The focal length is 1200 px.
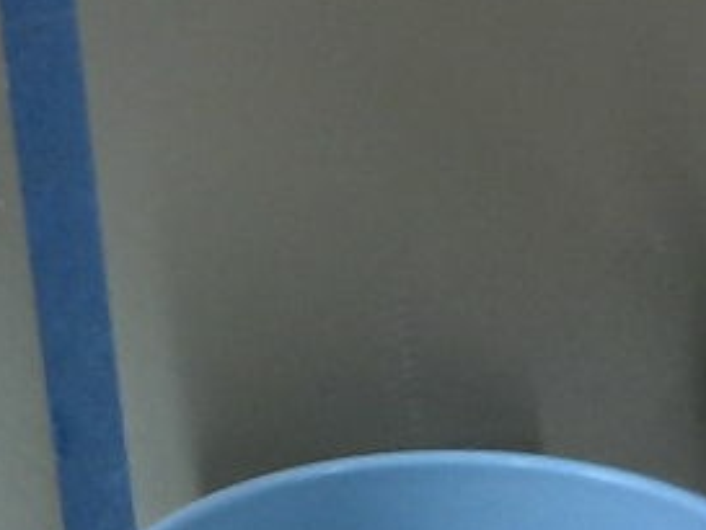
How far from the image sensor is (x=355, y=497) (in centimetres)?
15.9

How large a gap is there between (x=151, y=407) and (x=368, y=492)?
32 mm

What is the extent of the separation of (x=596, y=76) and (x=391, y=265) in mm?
37

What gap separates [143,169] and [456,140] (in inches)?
1.64

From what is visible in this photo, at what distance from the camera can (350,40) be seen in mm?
158

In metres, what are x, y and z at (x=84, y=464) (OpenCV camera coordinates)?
(-0.037, 0.028, 0.166)

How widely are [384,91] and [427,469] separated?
0.165 ft

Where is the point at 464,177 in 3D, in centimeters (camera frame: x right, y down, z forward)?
(1.5, -1.2, 16.1)

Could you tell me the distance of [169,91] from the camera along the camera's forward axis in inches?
6.28

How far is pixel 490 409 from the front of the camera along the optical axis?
166 millimetres

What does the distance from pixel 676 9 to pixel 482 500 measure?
0.069 m

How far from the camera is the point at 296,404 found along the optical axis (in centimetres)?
16.5

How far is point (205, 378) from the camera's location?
0.165m

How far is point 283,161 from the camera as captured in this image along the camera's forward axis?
161mm

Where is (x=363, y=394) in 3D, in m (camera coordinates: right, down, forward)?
(0.001, 0.018, 0.165)

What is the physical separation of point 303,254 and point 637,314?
0.152 feet

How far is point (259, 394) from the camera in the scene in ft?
0.542

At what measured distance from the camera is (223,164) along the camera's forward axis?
161mm
